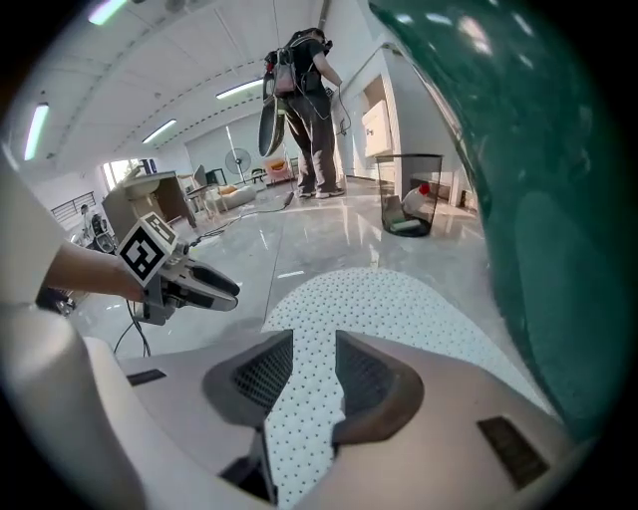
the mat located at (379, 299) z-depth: 28.6 centimetres
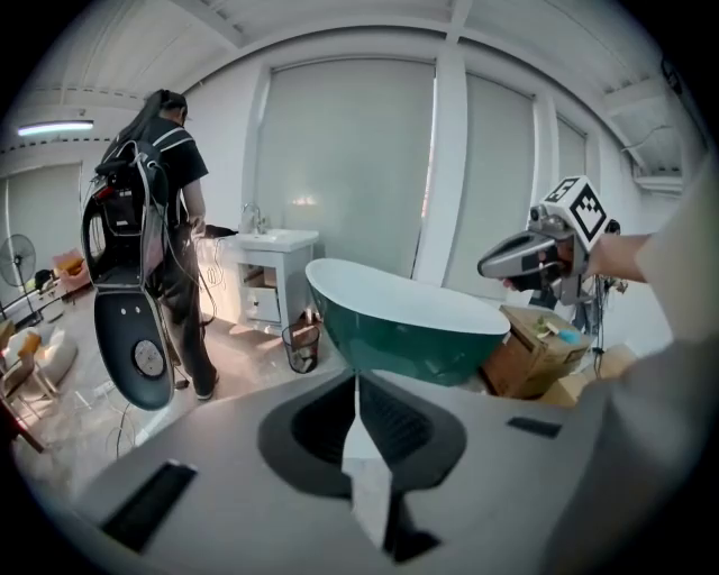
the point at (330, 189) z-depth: 129.3 centimetres
